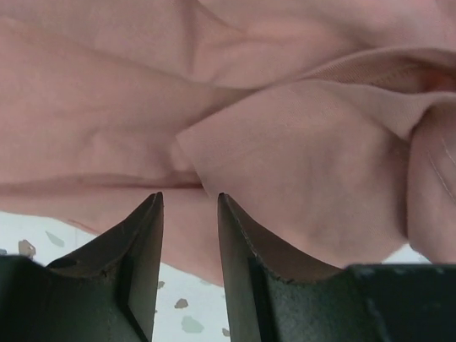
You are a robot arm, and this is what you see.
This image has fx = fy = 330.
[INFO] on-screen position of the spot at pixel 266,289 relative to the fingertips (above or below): below
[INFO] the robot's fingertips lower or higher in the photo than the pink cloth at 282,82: lower
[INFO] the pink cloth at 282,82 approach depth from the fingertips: 5.3 cm
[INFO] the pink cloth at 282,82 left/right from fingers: 4.6 cm right
